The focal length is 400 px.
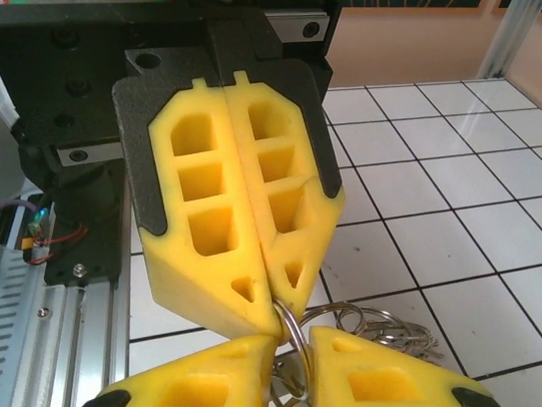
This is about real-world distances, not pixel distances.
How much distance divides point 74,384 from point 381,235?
348 mm

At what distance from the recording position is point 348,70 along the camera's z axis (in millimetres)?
754

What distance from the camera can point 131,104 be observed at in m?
0.091

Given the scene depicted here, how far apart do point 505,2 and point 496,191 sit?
43.8 cm

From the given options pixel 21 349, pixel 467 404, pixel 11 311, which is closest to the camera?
pixel 467 404

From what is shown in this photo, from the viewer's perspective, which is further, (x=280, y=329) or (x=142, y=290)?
(x=142, y=290)

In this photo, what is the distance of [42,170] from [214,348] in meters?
0.349

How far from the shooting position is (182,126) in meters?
0.095

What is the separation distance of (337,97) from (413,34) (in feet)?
0.708

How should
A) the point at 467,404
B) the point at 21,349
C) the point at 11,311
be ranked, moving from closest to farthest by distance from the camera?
the point at 467,404 < the point at 21,349 < the point at 11,311

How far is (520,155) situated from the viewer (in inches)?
23.47

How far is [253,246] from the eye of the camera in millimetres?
90

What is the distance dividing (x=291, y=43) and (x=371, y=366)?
106 millimetres

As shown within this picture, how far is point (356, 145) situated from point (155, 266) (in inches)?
20.95

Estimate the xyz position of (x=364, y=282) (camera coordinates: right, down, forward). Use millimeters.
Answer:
(100, 85, 424)

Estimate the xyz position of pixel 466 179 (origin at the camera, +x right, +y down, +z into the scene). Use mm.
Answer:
(275, -33, 549)

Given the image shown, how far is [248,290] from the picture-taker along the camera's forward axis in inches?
3.58

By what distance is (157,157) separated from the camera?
0.292ft

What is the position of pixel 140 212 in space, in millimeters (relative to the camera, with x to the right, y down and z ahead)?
(-28, 2, 85)

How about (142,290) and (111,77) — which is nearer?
(111,77)

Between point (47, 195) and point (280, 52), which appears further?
point (47, 195)

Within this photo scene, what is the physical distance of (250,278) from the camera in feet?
0.291

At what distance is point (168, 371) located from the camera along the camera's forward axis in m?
0.071
